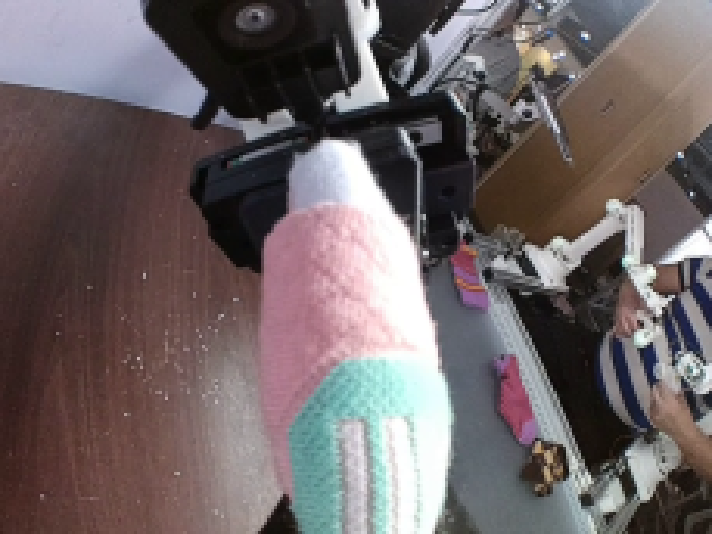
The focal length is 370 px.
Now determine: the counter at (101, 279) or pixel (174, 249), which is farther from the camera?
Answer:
pixel (174, 249)
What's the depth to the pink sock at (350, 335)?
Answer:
roughly 6.4 centimetres
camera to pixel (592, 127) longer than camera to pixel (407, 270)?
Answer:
yes
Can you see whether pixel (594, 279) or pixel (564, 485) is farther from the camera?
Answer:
pixel (594, 279)
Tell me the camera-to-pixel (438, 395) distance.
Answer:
roughly 6.5 centimetres
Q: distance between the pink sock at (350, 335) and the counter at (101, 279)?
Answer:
roughly 40.6 centimetres
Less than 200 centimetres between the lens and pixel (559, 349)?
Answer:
yes
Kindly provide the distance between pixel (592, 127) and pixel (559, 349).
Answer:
roughly 148.3 centimetres
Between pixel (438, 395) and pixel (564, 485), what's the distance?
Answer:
roughly 70.2 centimetres
